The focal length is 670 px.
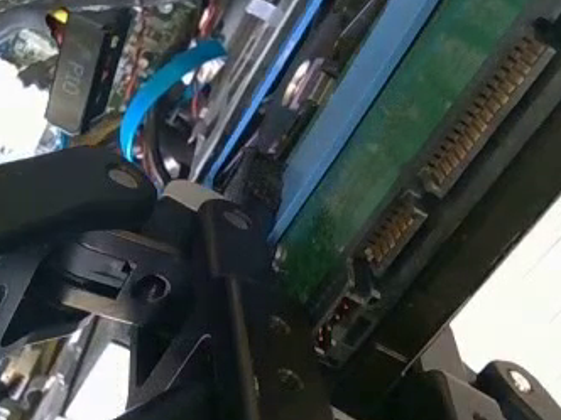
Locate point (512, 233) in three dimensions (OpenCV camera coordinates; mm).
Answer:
(35, 4, 100)

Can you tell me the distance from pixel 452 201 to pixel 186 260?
0.044 meters

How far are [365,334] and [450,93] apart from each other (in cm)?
4.0

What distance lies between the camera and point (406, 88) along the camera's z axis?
11.7 cm

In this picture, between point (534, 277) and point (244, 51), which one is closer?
point (244, 51)

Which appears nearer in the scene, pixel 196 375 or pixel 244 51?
pixel 196 375

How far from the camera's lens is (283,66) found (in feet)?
0.630

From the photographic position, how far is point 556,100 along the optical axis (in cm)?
9.1

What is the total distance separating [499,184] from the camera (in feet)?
0.317

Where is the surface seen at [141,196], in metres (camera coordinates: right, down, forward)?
(-0.023, -0.002, 0.110)

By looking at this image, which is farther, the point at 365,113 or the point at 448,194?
the point at 365,113

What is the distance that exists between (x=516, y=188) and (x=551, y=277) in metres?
0.348

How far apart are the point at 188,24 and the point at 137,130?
0.097 metres

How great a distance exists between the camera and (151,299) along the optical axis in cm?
11.5

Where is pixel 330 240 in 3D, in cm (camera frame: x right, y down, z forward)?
(0.9, 0.5, 11.9)

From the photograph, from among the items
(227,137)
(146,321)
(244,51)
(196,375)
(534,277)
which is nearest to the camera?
(196,375)

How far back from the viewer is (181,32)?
0.318 m

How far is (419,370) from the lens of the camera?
11.1 cm

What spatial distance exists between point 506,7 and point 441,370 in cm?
5.9

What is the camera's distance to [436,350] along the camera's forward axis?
0.117 m

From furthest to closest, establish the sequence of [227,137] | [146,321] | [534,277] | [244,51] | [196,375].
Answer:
[534,277], [244,51], [227,137], [146,321], [196,375]

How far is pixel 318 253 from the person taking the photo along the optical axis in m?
0.121

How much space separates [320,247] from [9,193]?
0.054 metres
